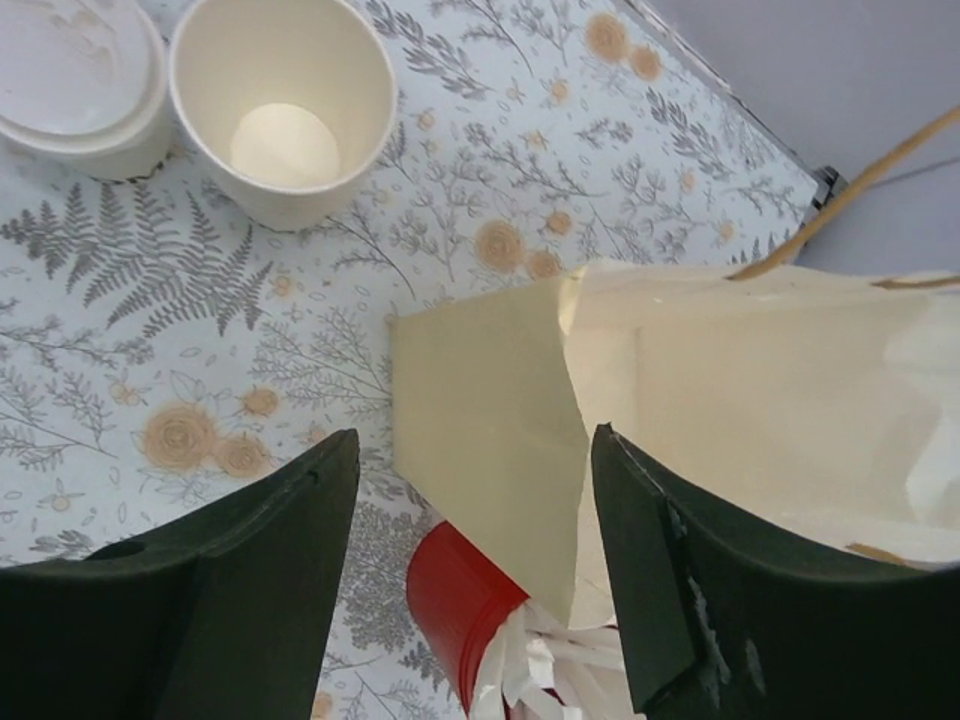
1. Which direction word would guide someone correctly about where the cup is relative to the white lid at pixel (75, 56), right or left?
right
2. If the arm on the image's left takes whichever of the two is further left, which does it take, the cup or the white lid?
the white lid
